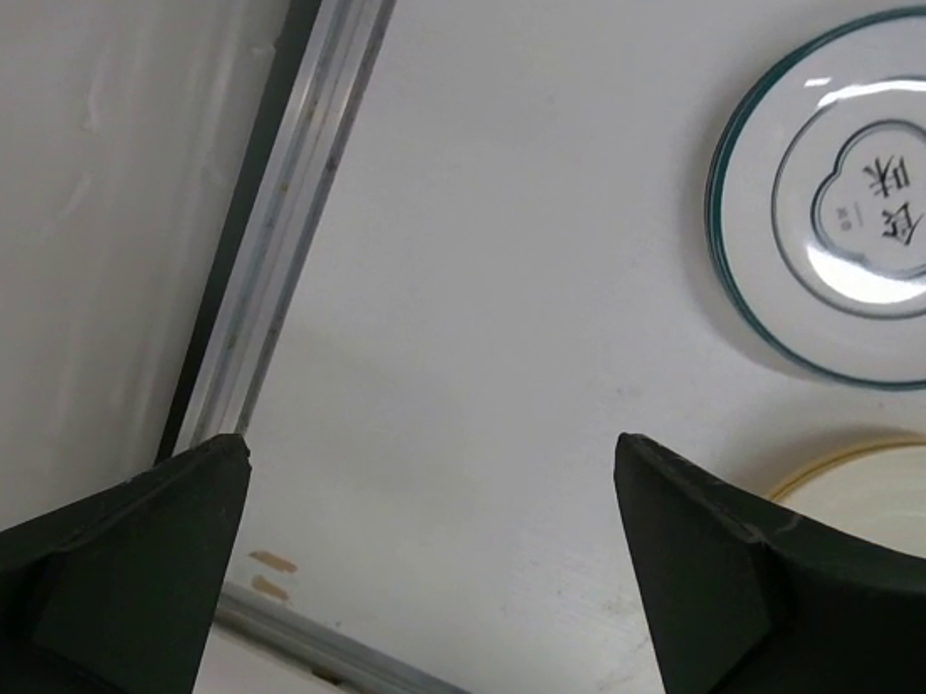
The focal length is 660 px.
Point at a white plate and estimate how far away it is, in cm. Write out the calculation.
Location: (844, 197)
Opposite edges: (845, 27), (845, 378)
Span in the image = 378 - 27 = 351 px
True span ≈ 17.0 cm
Distance = focal length * true span / span in the image = 660 * 17.0 / 351 = 32.0 cm
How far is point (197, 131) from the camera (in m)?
0.386
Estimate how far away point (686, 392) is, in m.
0.363
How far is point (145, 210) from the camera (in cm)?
37.0
